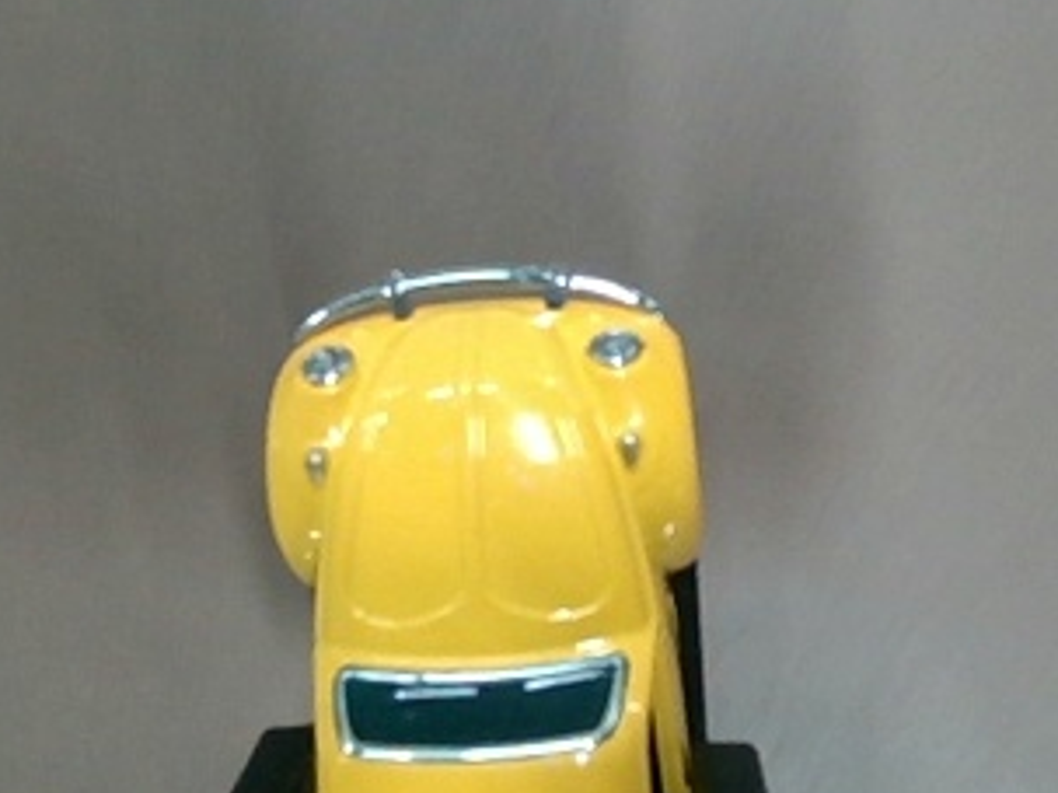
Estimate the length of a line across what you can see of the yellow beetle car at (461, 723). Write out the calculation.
True size ≈ 3.9 cm
Edge pixels: (317, 734), (686, 707)
Size in the image = √((686 − 317)² + (734 − 707)²) = 370 px
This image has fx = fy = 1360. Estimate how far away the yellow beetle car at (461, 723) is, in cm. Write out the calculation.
Depth = focal length × true size / size in the image = 1360 × 3.9 / 370 = 14.3 cm
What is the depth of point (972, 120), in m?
0.183
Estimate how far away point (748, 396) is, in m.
0.187
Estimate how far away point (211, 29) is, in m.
0.181
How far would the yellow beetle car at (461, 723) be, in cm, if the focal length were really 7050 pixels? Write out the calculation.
Depth = focal length × true size / size in the image = 7050 × 3.9 / 370 = 74.3 cm
